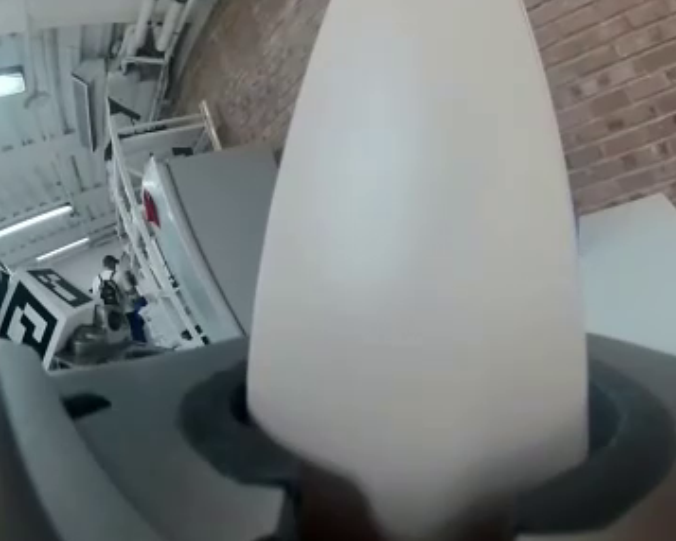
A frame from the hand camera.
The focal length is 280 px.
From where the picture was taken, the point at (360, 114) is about 6.9 centimeters away.
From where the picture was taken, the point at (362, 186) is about 6.5 centimeters away.
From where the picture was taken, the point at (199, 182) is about 114.2 centimeters away.
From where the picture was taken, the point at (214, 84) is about 160.3 centimeters away.
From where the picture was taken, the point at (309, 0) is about 85.6 centimeters away.
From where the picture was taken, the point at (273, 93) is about 125.2 centimeters away.
